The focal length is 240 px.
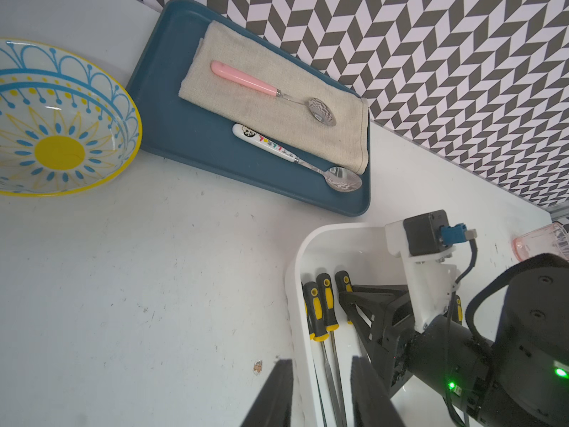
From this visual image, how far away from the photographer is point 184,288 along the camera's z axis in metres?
0.252

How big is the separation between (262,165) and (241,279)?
145mm

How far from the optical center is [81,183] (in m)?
0.250

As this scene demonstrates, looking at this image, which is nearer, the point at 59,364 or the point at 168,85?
the point at 59,364

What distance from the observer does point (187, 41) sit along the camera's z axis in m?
0.356

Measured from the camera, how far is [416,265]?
200 millimetres

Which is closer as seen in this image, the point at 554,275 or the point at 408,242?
the point at 554,275

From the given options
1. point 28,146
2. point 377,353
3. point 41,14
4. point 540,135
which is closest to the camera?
point 377,353

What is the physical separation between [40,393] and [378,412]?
0.868 ft

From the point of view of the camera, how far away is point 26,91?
0.807 ft

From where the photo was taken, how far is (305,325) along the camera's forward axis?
8.59 inches

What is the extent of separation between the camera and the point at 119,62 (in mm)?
314

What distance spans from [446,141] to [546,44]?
194mm

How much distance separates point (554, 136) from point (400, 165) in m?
0.335

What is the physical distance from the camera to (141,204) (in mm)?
266

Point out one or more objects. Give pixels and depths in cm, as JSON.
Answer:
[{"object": "spoon handle", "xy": [267, 142], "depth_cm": 33.3}]

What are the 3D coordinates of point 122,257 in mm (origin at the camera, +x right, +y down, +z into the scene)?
(-155, 41, 243)

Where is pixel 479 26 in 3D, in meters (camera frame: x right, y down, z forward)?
(0.273, -0.245, 0.322)
